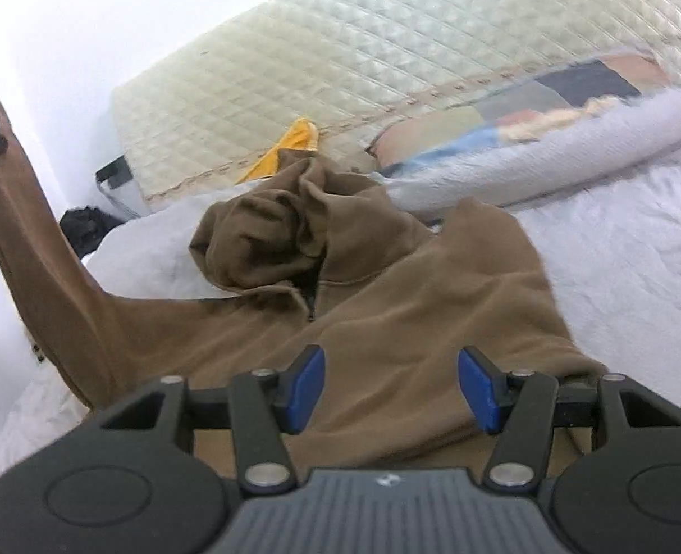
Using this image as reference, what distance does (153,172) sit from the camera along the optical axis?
109.8cm

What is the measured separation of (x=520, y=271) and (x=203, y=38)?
977 millimetres

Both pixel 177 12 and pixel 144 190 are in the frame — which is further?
pixel 144 190

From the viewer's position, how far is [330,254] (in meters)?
0.479

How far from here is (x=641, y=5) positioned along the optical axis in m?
0.639

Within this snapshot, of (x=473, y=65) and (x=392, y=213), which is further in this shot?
(x=473, y=65)

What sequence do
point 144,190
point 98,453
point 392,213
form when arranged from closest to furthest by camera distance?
point 98,453 < point 392,213 < point 144,190

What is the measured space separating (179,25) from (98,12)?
13.10 inches

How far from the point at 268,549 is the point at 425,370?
0.295m

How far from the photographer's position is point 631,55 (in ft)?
2.242

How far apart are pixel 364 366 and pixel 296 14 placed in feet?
2.815

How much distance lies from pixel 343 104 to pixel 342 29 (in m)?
0.184

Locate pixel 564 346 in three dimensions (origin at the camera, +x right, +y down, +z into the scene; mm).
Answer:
(169, 56, 281)

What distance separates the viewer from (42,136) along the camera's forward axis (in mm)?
1180

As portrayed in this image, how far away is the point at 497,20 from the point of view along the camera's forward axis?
76.0cm

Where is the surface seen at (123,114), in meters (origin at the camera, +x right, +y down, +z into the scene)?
(-0.657, -0.463, 1.047)

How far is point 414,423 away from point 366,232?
26.2cm

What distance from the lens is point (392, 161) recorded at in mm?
797

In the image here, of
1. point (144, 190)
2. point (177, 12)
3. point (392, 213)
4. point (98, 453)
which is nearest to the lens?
point (98, 453)

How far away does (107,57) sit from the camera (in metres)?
1.013

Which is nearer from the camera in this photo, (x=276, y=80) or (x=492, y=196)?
(x=492, y=196)

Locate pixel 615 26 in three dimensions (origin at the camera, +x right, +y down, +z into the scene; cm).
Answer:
(63.2, -58.9, 68.5)

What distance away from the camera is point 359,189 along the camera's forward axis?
1.811 feet
